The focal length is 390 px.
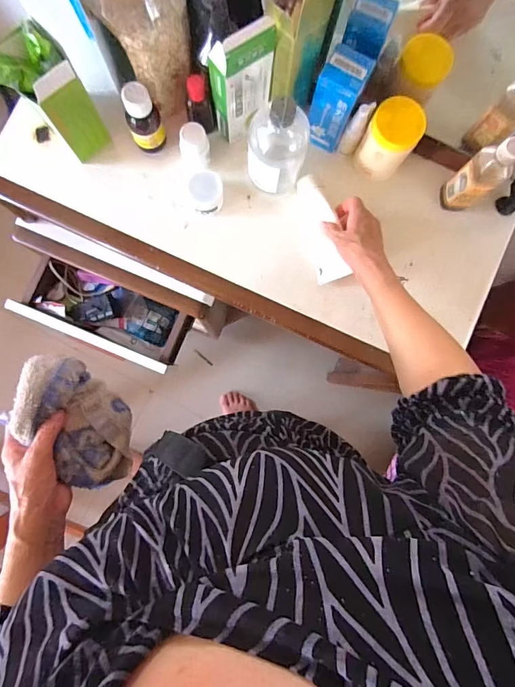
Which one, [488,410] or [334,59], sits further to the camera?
[334,59]

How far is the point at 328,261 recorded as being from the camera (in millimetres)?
575

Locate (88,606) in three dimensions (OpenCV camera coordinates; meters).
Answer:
(-0.098, 0.152, 0.224)

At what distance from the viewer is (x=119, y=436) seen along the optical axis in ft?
1.578

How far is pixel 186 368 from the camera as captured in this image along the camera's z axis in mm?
1307

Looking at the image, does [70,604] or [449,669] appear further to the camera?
[70,604]

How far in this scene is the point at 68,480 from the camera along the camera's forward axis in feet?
1.490

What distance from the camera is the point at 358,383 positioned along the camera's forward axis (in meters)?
1.056

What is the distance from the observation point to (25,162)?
0.586 meters

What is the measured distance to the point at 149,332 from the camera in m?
0.815

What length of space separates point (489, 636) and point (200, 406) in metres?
1.216

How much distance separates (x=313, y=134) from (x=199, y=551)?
0.577 metres

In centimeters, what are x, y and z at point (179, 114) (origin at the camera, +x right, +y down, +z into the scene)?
(-11.7, -34.6, 58.3)

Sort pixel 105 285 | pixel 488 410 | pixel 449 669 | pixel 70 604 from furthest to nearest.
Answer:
pixel 105 285
pixel 488 410
pixel 70 604
pixel 449 669

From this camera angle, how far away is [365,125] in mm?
539

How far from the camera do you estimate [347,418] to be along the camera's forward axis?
4.263 ft

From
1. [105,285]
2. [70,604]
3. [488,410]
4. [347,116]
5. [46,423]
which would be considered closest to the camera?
[70,604]

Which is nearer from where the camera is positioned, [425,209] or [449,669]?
[449,669]

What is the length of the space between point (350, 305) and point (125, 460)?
15.26 inches

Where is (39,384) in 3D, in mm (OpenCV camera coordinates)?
(-251, 47, 445)

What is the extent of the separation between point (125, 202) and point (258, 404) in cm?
89.5

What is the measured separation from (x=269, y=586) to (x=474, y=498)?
13.3 centimetres

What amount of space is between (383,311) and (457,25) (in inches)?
19.63
